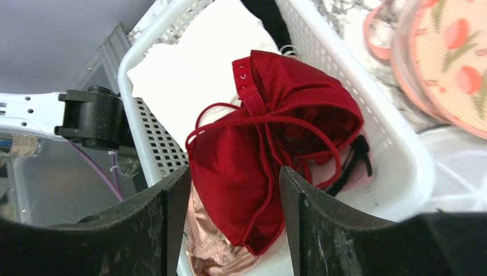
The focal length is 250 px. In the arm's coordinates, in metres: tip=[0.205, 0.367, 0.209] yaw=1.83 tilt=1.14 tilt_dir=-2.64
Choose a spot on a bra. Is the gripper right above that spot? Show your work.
Bra: at (270, 156)
Spot straight below the gripper: (311, 180)
Gap right in the picture ≈ -0.004 m
Gap up in the picture ≈ 0.017 m
Picture right, in the arm's axes = (cos(yaw), sin(yaw)) = (cos(1.83), sin(1.83)) = (-0.256, 0.967)
Picture up, in the arm's axes = (-sin(yaw), cos(yaw)) = (-0.967, -0.256)
Move = gap right × picture right + gap up × picture up = -0.004 × (-0.256, 0.967) + 0.017 × (-0.967, -0.256) = (-0.015, -0.008) m
Goal = tip + move = (0.205, 0.367) + (-0.015, -0.008) = (0.190, 0.359) m
Length of the move = √((-0.015)² + (-0.008)²) = 0.017 m
Lined up (within 0.02 m)? 0.017 < 0.02, so yes
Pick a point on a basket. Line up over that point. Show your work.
Basket: at (402, 149)
Spot straight below the gripper: (311, 180)
Gap right in the picture ≈ 0.095 m
Gap up in the picture ≈ 0.016 m
Picture right, in the arm's axes = (cos(yaw), sin(yaw)) = (cos(1.83), sin(1.83)) = (-0.256, 0.967)
Picture up, in the arm's axes = (-sin(yaw), cos(yaw)) = (-0.967, -0.256)
Move = gap right × picture right + gap up × picture up = 0.095 × (-0.256, 0.967) + 0.016 × (-0.967, -0.256) = (-0.040, 0.088) m
Goal = tip + move = (0.205, 0.367) + (-0.040, 0.088) = (0.165, 0.455) m
Length of the move = √((-0.040)² + 0.088²) = 0.097 m
Lined up to begin with (within 0.02 m)? 0.097 ≥ 0.02, so no
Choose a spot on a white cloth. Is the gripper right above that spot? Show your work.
White cloth: at (190, 75)
Spot straight below the gripper: (311, 180)
Gap right in the picture ≈ -0.119 m
Gap up in the picture ≈ 0.130 m
Picture right, in the arm's axes = (cos(yaw), sin(yaw)) = (cos(1.83), sin(1.83)) = (-0.256, 0.967)
Picture up, in the arm's axes = (-sin(yaw), cos(yaw)) = (-0.967, -0.256)
Move = gap right × picture right + gap up × picture up = -0.119 × (-0.256, 0.967) + 0.130 × (-0.967, -0.256) = (-0.095, -0.148) m
Goal = tip + move = (0.205, 0.367) + (-0.095, -0.148) = (0.110, 0.219) m
Length of the move = √((-0.095)² + (-0.148)²) = 0.176 m
Lined up (within 0.02 m)? 0.176 ≥ 0.02, so no
